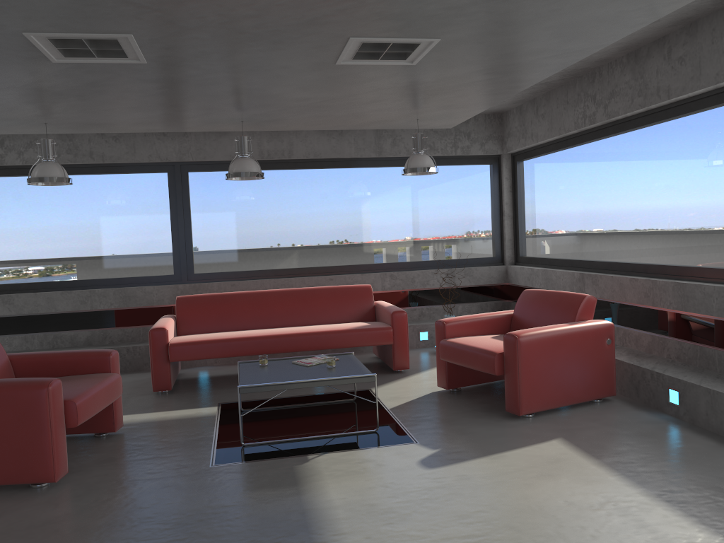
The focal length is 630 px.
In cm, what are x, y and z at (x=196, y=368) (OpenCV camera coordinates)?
(-193, 113, 731)

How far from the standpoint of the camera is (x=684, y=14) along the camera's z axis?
183 inches

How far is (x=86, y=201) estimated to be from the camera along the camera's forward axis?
7.55 meters

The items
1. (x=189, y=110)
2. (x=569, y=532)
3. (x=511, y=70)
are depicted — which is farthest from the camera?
(x=189, y=110)

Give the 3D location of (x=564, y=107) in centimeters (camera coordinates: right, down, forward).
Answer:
(219, -177, 677)

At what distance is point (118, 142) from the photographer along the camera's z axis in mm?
7445

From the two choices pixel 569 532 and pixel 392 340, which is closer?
pixel 569 532

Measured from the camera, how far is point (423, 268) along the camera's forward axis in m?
8.33

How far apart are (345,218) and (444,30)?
462 cm

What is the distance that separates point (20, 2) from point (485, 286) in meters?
6.54

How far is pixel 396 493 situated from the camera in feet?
11.7

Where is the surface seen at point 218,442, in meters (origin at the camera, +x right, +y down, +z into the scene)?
(-1.06, 1.26, 4.62)

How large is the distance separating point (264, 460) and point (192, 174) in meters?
4.59

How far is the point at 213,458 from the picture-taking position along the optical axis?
4358 millimetres

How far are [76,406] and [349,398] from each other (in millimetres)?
2411

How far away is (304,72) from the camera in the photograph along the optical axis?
445 centimetres

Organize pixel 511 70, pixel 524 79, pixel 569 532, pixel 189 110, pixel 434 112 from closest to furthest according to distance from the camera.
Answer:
pixel 569 532 → pixel 511 70 → pixel 524 79 → pixel 189 110 → pixel 434 112

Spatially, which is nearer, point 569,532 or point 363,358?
point 569,532

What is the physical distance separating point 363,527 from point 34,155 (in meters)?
6.20

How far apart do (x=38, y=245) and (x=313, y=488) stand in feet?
17.8

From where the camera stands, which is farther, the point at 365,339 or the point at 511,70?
the point at 365,339

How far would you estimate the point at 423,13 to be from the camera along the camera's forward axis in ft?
11.0

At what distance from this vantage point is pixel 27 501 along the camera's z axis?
12.1 feet
